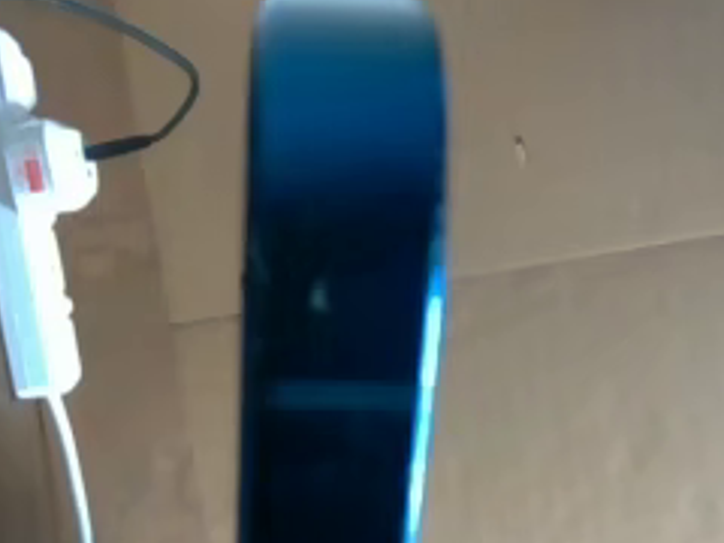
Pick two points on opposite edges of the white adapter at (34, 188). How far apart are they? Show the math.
Real size ≈ 20.5 cm
Edges: (2, 31), (75, 382)
Size in the image = √((75 - 2)² + (382 - 31)²) = 359 px
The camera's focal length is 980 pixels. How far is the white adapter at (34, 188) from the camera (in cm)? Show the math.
Depth = focal length × real size / size in the image = 980 × 20.5 / 359 = 56.0 cm
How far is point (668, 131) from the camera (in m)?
0.894
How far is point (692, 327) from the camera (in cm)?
91.8
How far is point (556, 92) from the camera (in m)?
0.902
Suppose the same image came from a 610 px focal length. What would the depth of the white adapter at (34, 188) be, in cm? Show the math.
Depth = focal length × real size / size in the image = 610 × 20.5 / 359 = 34.8 cm
